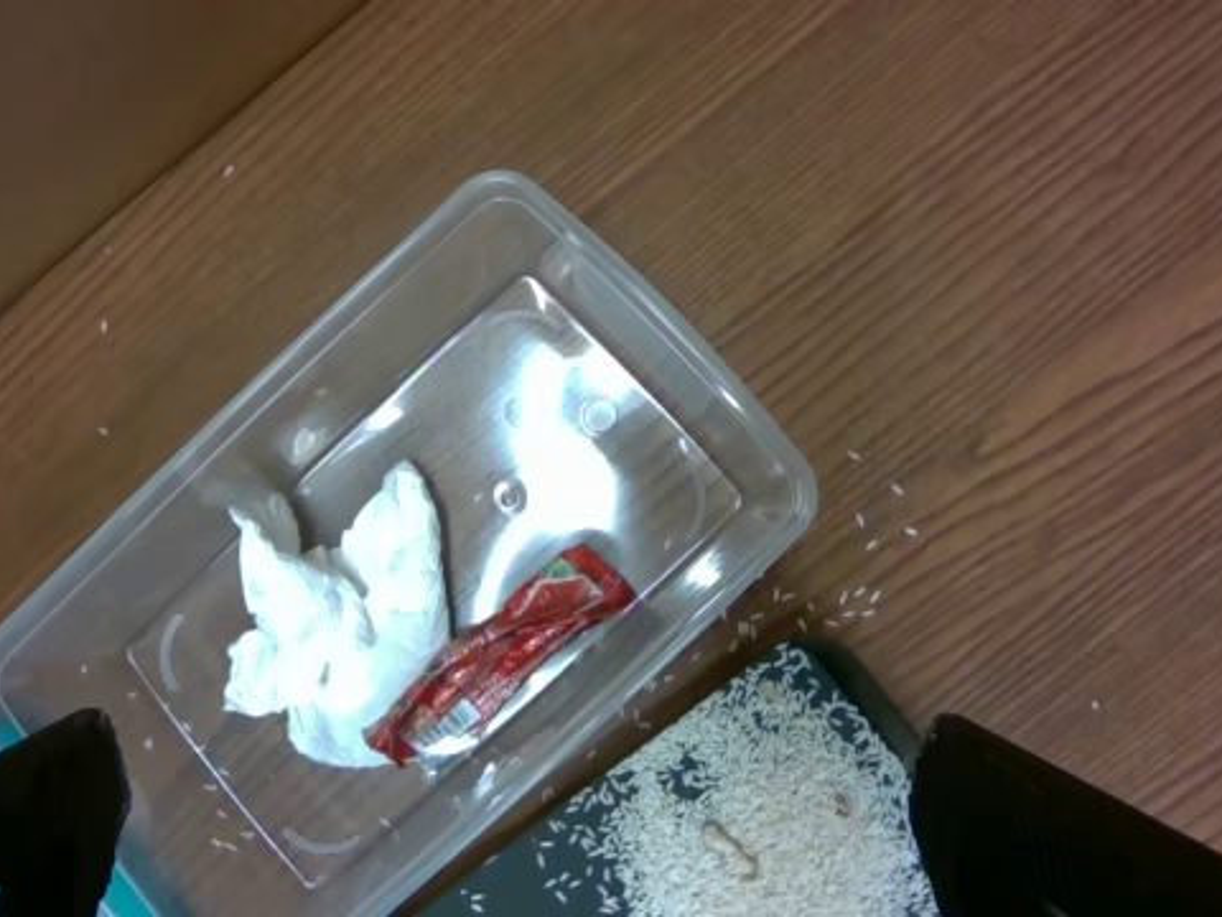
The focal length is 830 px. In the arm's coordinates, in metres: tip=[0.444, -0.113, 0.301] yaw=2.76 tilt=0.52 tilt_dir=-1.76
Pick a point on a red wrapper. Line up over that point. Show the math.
Red wrapper: pixel (576, 594)
Spot straight below the gripper: (586, 580)
Error right in the image ≈ -0.004 m
Error up in the image ≈ -0.006 m
Image right, in the arm's axes = (cos(yaw), sin(yaw)) = (cos(2.76), sin(2.76)) = (-0.928, 0.372)
Image up, in the arm's axes = (-sin(yaw), cos(yaw)) = (-0.372, -0.928)
Move = error right × image right + error up × image up = -0.004 × (-0.928, 0.372) + (-0.006) × (-0.372, -0.928) = (0.006, 0.004) m
Goal = tip + move = (0.444, -0.113) + (0.006, 0.004) = (0.450, -0.109) m
Length of the move = √(0.006² + 0.004²) = 0.007 m
Already lined up (within 0.02 m)? 0.007 < 0.02, so yes
